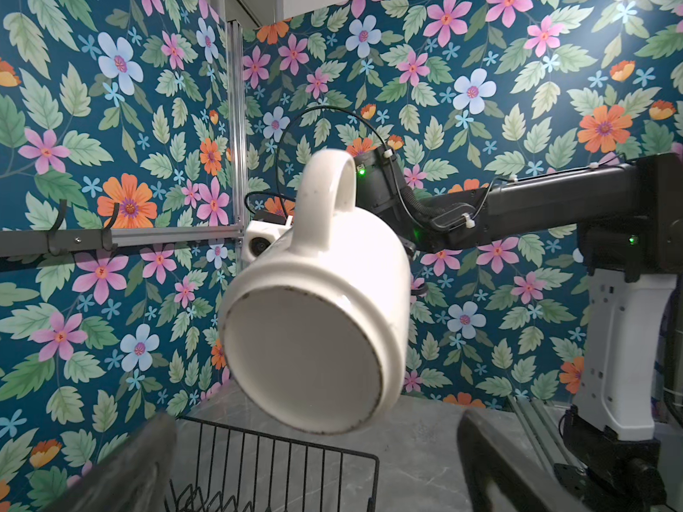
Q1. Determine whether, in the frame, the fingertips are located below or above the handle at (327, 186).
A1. Below

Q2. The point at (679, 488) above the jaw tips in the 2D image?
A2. No

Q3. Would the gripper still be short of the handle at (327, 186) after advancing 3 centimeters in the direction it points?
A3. Yes

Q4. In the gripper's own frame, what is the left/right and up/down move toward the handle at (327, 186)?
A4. 0.2 centimeters right, then 6.1 centimeters up

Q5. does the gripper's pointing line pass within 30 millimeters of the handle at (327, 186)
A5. No

